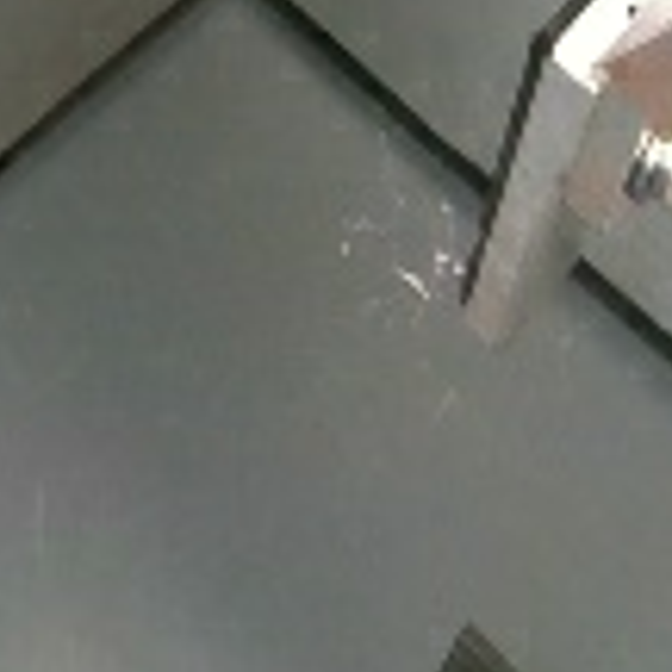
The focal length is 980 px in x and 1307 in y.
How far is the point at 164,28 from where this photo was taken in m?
0.391

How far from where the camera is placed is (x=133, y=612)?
0.945ft

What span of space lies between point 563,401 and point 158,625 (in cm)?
14.3

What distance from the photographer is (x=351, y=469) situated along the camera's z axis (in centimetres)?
31.6

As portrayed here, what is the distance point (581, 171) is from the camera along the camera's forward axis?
0.388 feet

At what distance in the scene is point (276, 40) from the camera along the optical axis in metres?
0.392

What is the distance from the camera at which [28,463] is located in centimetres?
30.3

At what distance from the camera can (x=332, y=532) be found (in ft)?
1.007

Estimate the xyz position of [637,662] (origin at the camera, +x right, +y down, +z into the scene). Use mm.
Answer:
(86, 71, 302)

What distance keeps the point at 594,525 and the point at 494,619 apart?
0.136 feet

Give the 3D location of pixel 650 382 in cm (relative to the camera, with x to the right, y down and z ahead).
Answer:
(10.4, 1.1, 34.3)

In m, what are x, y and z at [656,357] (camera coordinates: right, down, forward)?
(0.107, 0.005, 0.347)

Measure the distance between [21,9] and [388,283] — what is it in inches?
6.05

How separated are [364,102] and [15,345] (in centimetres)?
15.2

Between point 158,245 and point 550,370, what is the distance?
138mm

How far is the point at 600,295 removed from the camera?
35.5 centimetres

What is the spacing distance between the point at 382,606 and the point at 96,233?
0.457ft

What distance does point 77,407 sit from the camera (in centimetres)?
31.4
